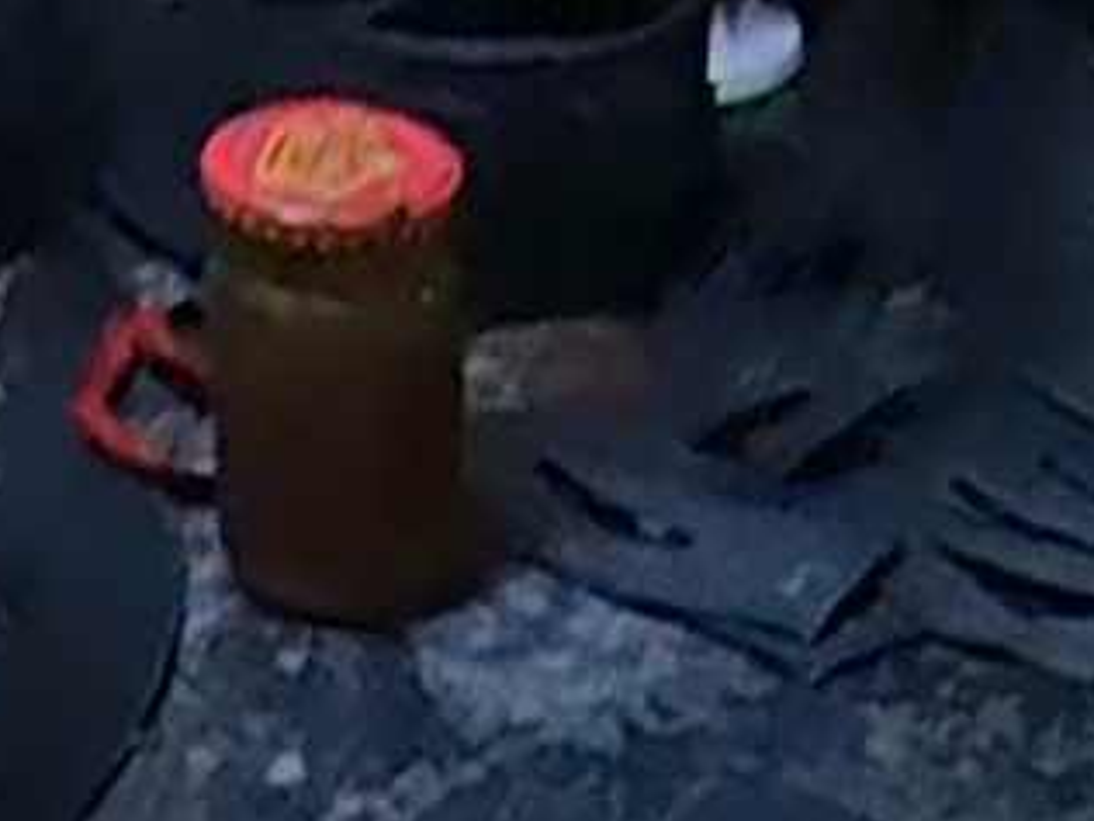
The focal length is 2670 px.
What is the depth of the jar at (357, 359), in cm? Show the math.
Opposite edges: (327, 96), (354, 626)
Physical size ~ 12.5 cm
Size in the image = sqrt((354 - 327)**2 + (626 - 96)**2) = 531 px
Distance from the camera = focal length * physical size / size in the image = 2670 * 12.5 / 531 = 62.9 cm
